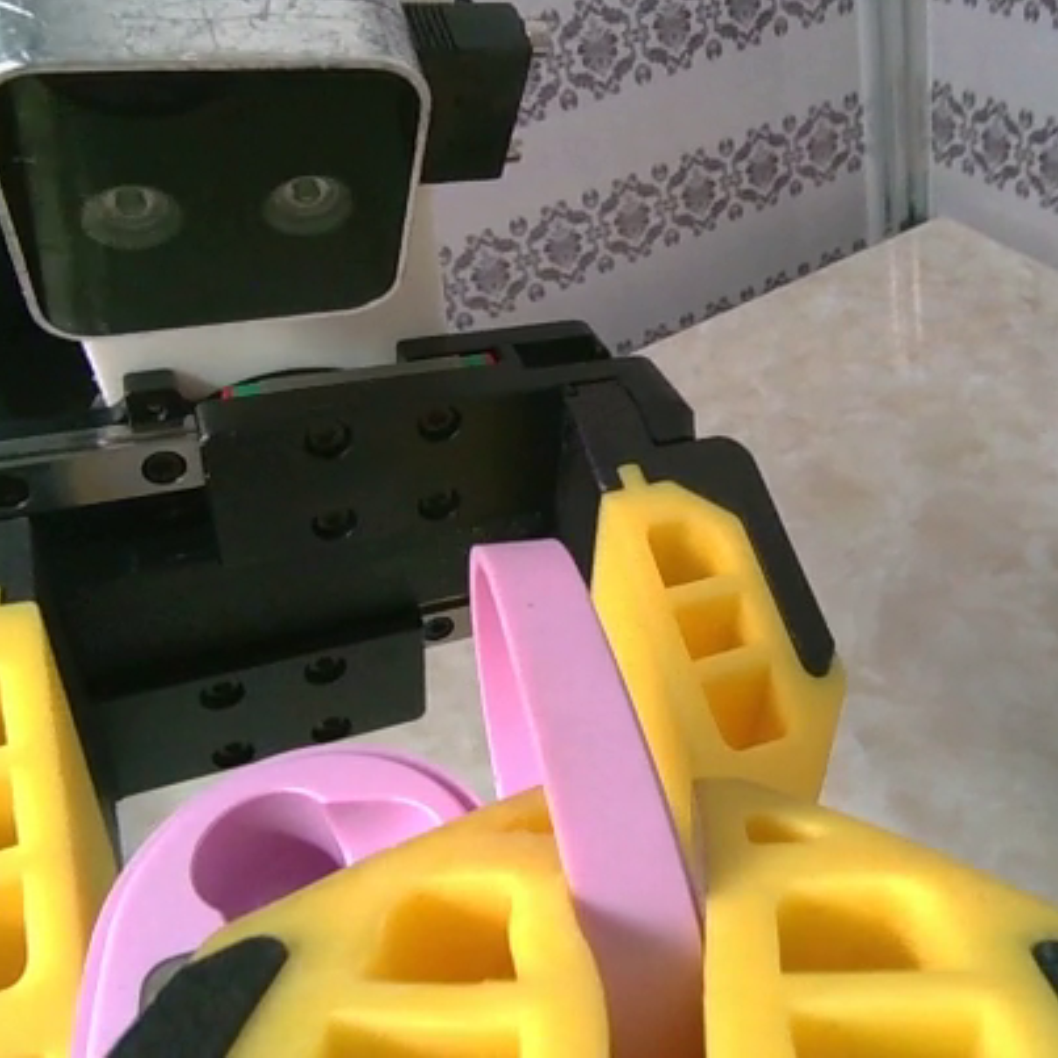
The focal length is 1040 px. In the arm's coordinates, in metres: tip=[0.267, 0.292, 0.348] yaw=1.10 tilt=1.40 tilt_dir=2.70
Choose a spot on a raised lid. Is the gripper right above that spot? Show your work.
Raised lid: pixel (584, 773)
Going straight down, the gripper lands at: (666, 829)
Error right in the picture ≈ -0.002 m
Error up in the picture ≈ -0.011 m (measured parallel to the ground, though from here the point appears above the landing spot)
Picture right, in the arm's axes = (cos(yaw), sin(yaw)) = (cos(1.10), sin(1.10)) = (0.454, 0.891)
Picture up, in the arm's axes = (-sin(yaw), cos(yaw)) = (-0.891, 0.454)
Move = error right × picture right + error up × picture up = -0.002 × (0.454, 0.891) + (-0.011) × (-0.891, 0.454) = (0.009, -0.007) m
New position = tip + move = (0.267, 0.292) + (0.009, -0.007) = (0.276, 0.285) m
Distance to move = √(0.009² + (-0.007)²) = 0.011 m
Lined up (within 0.02 m)? 0.011 < 0.02, so yes
